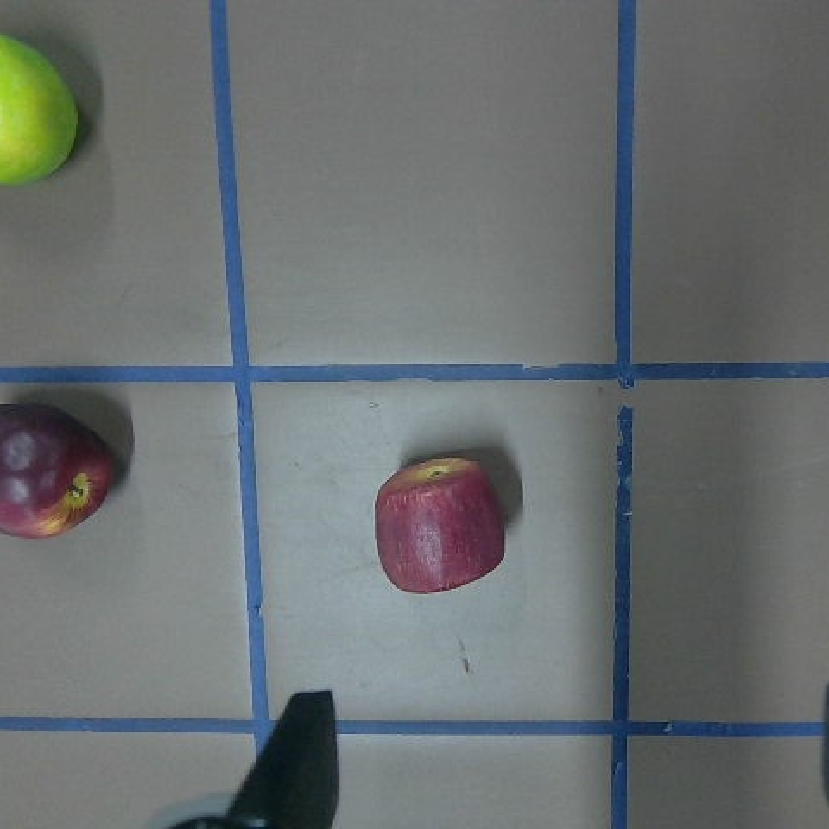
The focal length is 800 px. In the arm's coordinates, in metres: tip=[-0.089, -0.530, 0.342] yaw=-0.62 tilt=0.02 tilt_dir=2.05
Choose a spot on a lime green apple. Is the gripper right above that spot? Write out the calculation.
Lime green apple: pixel (9, 104)
Where the gripper would land: (545, 451)
Gap right in the image ~ -0.281 m
Gap up in the image ~ 0.201 m
Image right, in the arm's axes = (cos(yaw), sin(yaw)) = (cos(-0.62), sin(-0.62)) = (0.814, -0.581)
Image up, in the arm's axes = (-sin(yaw), cos(yaw)) = (0.581, 0.814)
Move = gap right * image right + gap up * image up = -0.281 * (0.814, -0.581) + 0.201 * (0.581, 0.814) = (-0.112, 0.327) m
Target = tip + move = (-0.089, -0.530) + (-0.112, 0.327) = (-0.201, -0.203) m
Distance to move = sqrt((-0.112)**2 + 0.327**2) = 0.346 m
Lined up (within 0.02 m)? 0.346 >= 0.02, so no
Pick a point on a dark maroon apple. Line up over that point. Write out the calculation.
Dark maroon apple: pixel (26, 468)
Where the gripper would land: (545, 451)
Gap right in the image ~ -0.293 m
Gap up in the image ~ 0.004 m
Image right, in the arm's axes = (cos(yaw), sin(yaw)) = (cos(-0.62), sin(-0.62)) = (0.814, -0.581)
Image up, in the arm's axes = (-sin(yaw), cos(yaw)) = (0.581, 0.814)
Move = gap right * image right + gap up * image up = -0.293 * (0.814, -0.581) + 0.004 * (0.581, 0.814) = (-0.236, 0.173) m
Target = tip + move = (-0.089, -0.530) + (-0.236, 0.173) = (-0.325, -0.357) m
Distance to move = sqrt((-0.236)**2 + 0.173**2) = 0.293 m
Lined up before the move (within 0.02 m)? 0.293 >= 0.02, so no
